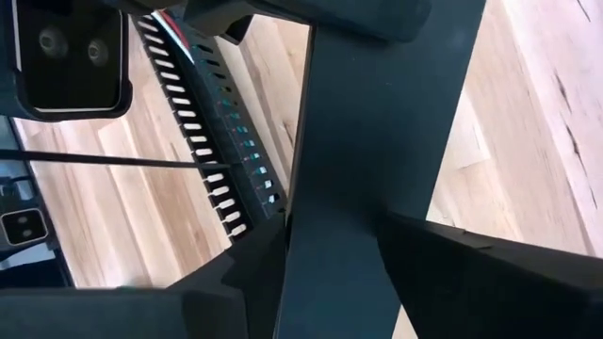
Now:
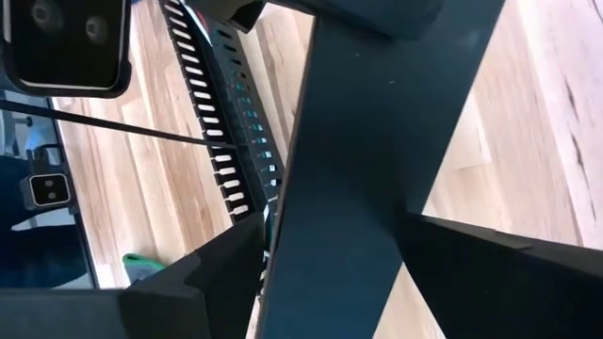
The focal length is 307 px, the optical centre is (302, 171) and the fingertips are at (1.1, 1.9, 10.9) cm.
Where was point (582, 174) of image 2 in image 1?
[580, 163]
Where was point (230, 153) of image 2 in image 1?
[222, 172]
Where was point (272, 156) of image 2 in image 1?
[267, 172]
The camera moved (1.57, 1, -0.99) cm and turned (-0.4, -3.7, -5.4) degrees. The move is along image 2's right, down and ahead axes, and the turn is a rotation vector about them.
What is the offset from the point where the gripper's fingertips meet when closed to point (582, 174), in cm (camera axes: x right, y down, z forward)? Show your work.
Match in image 1: (580, 163)
Lens distortion: small
Corrected for the turn = (580, 163) rotated by (0.4, 3.7, 5.4) degrees = (618, 189)
Disparity in x = 618 − 582 = 36 px
Pixels from centre = 618 − 302 = 316 px
Depth = (focal length × move right − pixels from centre × move ahead) ÷ disparity = (307 × 1.57 − 316 × (-0.99)) ÷ 36 = (481.99 − (-312.84)) ÷ 36 = 794.83 ÷ 36 = 22.1 cm
Right of the camera ≈ 20.5 cm
Down from the camera ≈ 0.3 cm
From the fingertips = (right, down, depth) − fingertips = (20.5, 0.3, 22.1) − (1.1, 1.9, 10.9) = (19.4, -1.6, 11.2) cm
Would the fingertips close on that exact spot? no
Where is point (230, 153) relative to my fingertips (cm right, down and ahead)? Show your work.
Match in image 1: (222, 172)
Lens distortion: small
Corrected for the turn = (222, 172) rotated by (0.4, 3.7, 5.4) degrees = (243, 163)
Disparity in x = 243 − 230 = 13 px
Pixels from centre = 243 − 302 = -59 px
Depth = (focal length × move right − pixels from centre × move ahead) ÷ disparity = (307 × 1.57 − (-59) × (-0.99)) ÷ 13 = (481.99 − 58.41) ÷ 13 = 423.58 ÷ 13 = 32.6 cm
Right of the camera = (x − centre x) × depth ÷ focal length = (230 − 302) × 32.6 ÷ 307 = -7.6 cm
Down from the camera = (y − centre y) × depth ÷ focal length = (153 − 171) × 32.6 ÷ 307 = -1.9 cm
From the fingertips = (right, down, depth) − fingertips = (-7.6, -1.9, 32.6) − (1.1, 1.9, 10.9) = (-8.7, -3.8, 21.7) cm
Would the fingertips close on that exact spot? no
